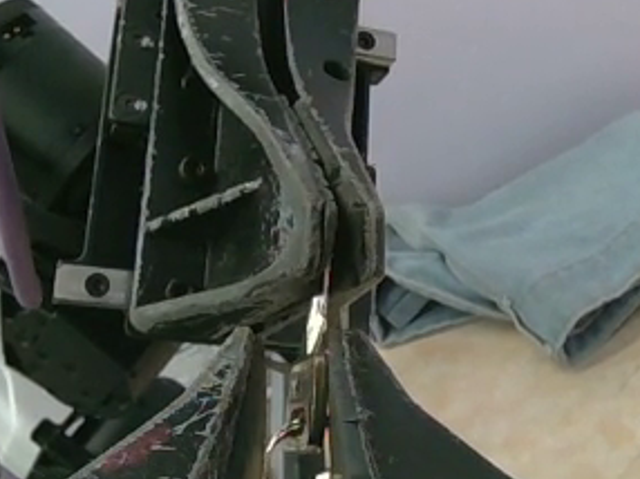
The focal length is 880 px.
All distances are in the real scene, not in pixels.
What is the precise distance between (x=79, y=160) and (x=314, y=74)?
113 mm

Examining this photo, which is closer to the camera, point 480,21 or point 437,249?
point 437,249

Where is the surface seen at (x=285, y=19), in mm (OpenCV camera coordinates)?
(-9, -55, 216)

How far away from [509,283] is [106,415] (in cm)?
28.0

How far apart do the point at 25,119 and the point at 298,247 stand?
177mm

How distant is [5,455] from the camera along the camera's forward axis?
43.3 cm

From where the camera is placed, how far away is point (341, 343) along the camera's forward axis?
0.133 metres

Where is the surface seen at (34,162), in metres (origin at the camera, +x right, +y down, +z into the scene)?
(-0.096, -0.026, 0.294)

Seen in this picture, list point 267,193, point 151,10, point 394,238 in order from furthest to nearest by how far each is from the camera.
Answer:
point 394,238
point 151,10
point 267,193

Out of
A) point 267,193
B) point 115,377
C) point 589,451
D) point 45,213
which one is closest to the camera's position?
point 267,193

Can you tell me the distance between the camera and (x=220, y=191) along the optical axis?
198mm

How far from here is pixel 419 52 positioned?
69.1 centimetres

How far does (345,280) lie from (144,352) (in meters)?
0.203

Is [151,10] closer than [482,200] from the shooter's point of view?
Yes

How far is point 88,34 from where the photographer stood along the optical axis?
682mm

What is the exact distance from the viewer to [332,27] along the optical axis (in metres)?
0.219

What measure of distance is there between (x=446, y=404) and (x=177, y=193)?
37.9 centimetres

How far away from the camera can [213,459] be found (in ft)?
0.292

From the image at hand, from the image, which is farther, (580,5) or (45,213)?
(580,5)

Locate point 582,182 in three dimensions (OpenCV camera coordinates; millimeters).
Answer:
(189, -41, 629)

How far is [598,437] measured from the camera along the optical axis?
1.509ft

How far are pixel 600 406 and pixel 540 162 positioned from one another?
29.9cm

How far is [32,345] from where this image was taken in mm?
350
